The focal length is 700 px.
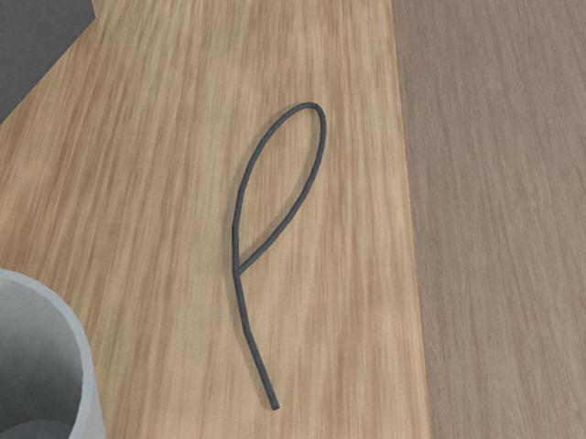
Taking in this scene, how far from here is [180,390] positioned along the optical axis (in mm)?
314

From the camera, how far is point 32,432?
29.7cm

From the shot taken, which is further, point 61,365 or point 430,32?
point 430,32

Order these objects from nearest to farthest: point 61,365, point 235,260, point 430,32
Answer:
1. point 61,365
2. point 235,260
3. point 430,32

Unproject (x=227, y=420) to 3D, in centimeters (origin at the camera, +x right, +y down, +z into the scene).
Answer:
(-2.9, 8.8, 30.6)

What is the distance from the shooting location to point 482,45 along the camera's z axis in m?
1.564

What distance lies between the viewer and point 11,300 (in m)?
0.236

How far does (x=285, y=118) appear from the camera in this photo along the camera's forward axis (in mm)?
408

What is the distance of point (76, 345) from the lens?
0.222m

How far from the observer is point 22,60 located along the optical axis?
0.403 metres

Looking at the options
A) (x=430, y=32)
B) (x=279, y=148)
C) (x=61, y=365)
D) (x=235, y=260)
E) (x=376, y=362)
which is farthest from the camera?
(x=430, y=32)

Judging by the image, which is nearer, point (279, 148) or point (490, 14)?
point (279, 148)

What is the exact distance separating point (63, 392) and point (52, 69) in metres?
0.231

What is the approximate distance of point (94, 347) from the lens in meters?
0.325

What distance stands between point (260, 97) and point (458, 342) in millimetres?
823

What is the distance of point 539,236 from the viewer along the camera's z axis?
1.266 m

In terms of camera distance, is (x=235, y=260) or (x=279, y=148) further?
(x=279, y=148)

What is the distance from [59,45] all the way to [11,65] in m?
0.044

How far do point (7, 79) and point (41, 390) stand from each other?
19.7cm

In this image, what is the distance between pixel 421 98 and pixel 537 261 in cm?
43.1

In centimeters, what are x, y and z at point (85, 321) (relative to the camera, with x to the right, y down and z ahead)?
(-9.9, 4.9, 33.2)

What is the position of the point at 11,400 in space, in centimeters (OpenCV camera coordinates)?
(-11.5, 7.4, 28.5)

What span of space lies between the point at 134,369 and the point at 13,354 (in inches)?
2.66
